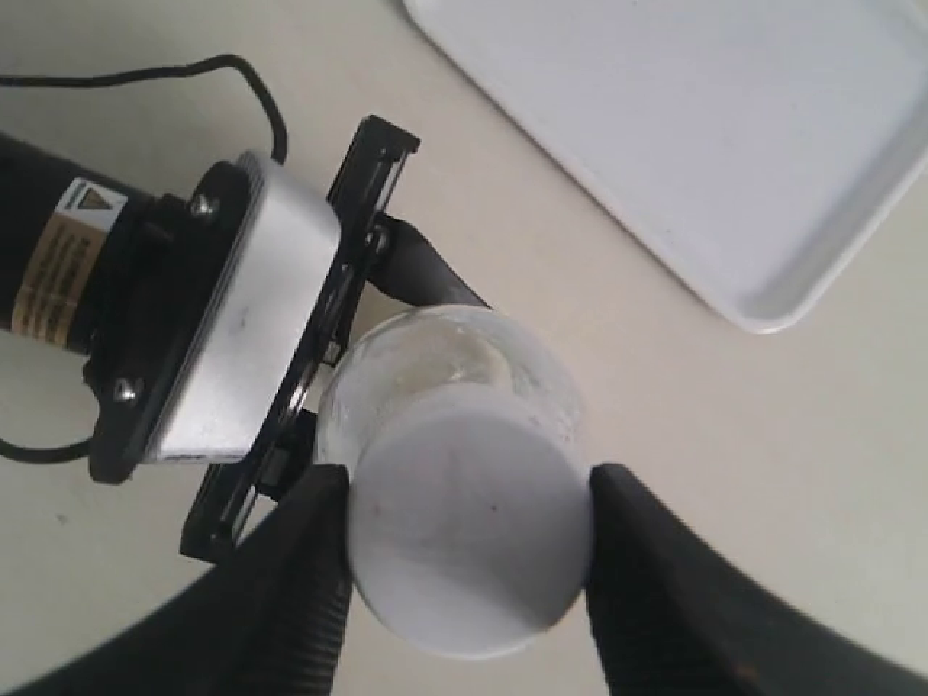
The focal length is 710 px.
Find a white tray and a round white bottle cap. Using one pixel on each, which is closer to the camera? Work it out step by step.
White tray: at (748, 134), depth ≈ 37.1 cm
Round white bottle cap: at (471, 511), depth ≈ 10.0 cm
Comparison: 10.0 < 37.1
Closer: round white bottle cap
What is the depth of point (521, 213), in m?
0.354
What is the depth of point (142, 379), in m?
0.167
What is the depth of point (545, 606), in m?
0.076
